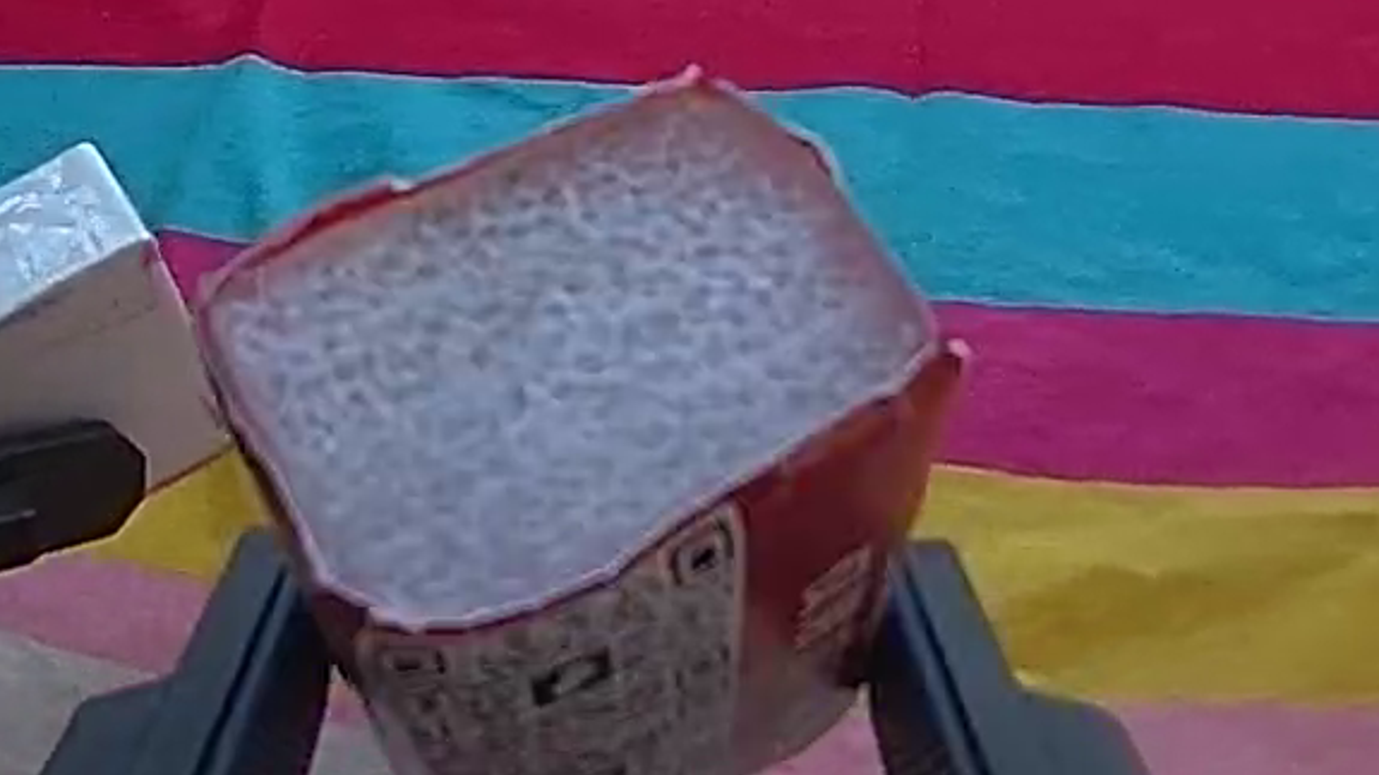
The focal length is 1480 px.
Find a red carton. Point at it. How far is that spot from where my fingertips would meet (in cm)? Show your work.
Where the fingertips would meet: at (614, 607), depth ≈ 12.9 cm
Red carton: at (583, 514), depth ≈ 8.0 cm
Ahead = object depth - fingertip depth = 8.0 - 12.9 = -4.9 cm
Right of the fingertips ≈ -0.2 cm
Down from the fingertips ≈ -1.9 cm
Distance = sqrt(ahead^2 + right^2 + down^2) = sqrt((-4.9)^2 + (-0.2)^2 + (-1.9)^2) = 5.3 cm
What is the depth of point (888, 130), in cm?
34.7
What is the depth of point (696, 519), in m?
0.080
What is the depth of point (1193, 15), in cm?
36.3
